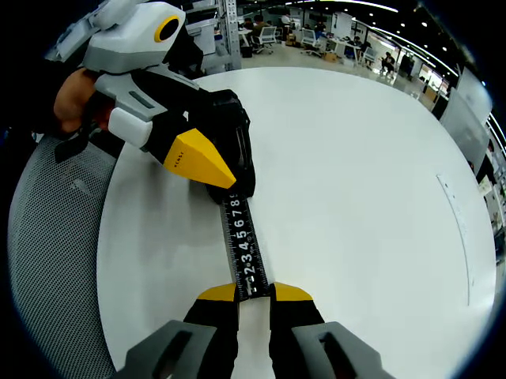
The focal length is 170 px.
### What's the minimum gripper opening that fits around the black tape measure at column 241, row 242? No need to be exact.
2 cm

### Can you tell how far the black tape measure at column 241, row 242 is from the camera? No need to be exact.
12 cm

